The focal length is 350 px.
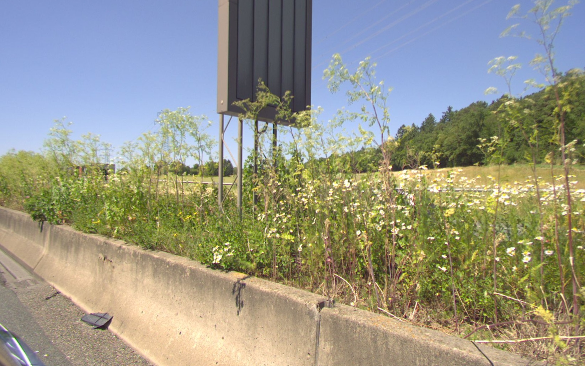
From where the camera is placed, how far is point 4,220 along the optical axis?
8959 mm

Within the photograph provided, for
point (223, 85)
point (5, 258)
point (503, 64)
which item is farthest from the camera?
point (5, 258)

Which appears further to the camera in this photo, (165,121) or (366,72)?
(165,121)

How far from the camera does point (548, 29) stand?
141 cm

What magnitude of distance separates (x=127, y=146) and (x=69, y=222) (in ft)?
6.95

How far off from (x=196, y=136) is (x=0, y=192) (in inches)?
407

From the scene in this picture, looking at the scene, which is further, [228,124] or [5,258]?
[5,258]

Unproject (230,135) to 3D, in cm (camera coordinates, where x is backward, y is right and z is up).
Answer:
(-284, -49, 37)

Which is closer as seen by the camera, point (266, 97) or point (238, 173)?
point (266, 97)

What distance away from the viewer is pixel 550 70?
137 cm

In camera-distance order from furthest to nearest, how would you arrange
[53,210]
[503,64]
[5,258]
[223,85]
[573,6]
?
[5,258] > [53,210] > [223,85] > [503,64] > [573,6]

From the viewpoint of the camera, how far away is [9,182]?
1028 cm

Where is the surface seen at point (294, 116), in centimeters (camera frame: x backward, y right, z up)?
(-330, 3, 60)

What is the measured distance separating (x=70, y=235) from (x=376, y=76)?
4.74 m

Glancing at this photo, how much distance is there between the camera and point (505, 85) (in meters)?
1.75

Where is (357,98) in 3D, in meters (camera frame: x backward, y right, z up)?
(-3.23, 0.60, 0.76)

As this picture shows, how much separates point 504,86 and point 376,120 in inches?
46.8

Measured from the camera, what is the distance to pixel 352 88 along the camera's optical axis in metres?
3.07

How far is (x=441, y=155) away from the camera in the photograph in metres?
1.82

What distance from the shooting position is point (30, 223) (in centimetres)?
691

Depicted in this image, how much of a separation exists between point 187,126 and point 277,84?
6.11 feet

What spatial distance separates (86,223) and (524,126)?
5.13 metres

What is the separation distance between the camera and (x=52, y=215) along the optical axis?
19.6 ft
